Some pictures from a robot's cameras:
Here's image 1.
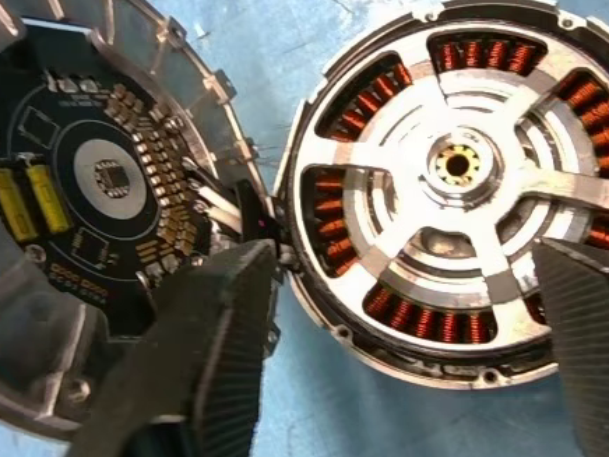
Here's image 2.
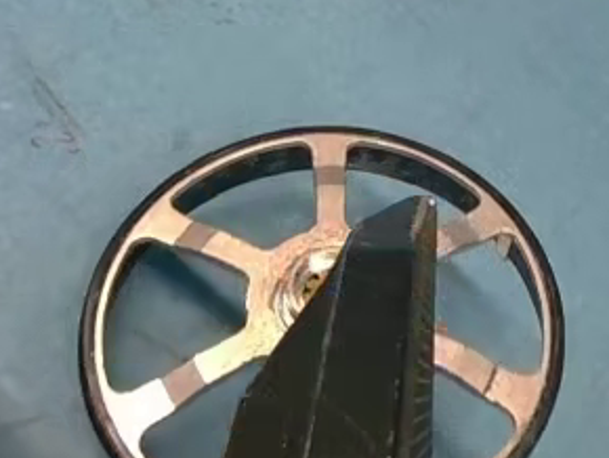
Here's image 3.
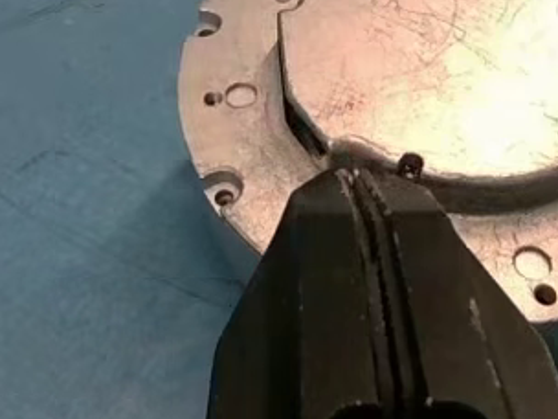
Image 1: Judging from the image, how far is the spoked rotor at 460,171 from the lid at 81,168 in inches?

about 3.2 inches

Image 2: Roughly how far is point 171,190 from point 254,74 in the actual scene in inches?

about 2.1 inches

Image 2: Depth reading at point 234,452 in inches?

about 2.7 inches

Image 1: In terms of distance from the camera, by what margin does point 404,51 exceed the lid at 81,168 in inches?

about 1.3 inches

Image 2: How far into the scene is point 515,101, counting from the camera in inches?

about 9.4 inches

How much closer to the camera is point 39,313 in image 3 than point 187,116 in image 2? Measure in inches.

2.8 inches

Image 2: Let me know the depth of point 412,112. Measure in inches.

about 8.8 inches

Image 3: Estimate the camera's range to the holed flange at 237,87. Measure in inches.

about 4.8 inches

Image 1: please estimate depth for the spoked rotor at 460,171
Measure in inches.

about 5.0 inches

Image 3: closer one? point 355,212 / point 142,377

point 355,212

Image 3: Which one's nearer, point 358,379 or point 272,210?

point 358,379

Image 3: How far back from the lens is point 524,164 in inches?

about 4.1 inches

